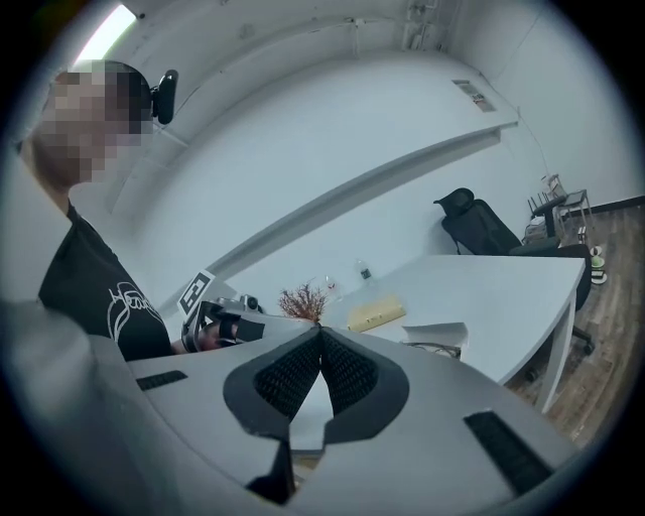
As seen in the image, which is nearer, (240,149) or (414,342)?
(414,342)

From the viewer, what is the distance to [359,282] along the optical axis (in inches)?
44.83

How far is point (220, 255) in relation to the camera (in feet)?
3.753

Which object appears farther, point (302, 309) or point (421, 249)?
point (421, 249)

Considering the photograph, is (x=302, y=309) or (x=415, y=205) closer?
(x=302, y=309)

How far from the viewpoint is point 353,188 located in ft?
3.703

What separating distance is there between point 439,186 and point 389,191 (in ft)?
1.548

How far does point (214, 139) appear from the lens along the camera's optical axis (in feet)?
3.833

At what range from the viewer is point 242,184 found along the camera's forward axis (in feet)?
3.677

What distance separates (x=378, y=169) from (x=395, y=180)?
193 mm

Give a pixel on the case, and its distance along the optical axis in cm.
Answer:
[435, 332], 28.7 cm

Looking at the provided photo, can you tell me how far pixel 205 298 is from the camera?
0.166 m

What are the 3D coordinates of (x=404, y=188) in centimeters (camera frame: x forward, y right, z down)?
(108.6, 65.0, -53.7)

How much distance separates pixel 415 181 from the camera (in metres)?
1.072

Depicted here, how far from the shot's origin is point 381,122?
964 millimetres

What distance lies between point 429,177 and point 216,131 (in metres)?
2.167

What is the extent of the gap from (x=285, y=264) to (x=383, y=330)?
91.7cm

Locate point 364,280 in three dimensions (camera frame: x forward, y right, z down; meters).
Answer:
(1.080, 0.295, 0.181)
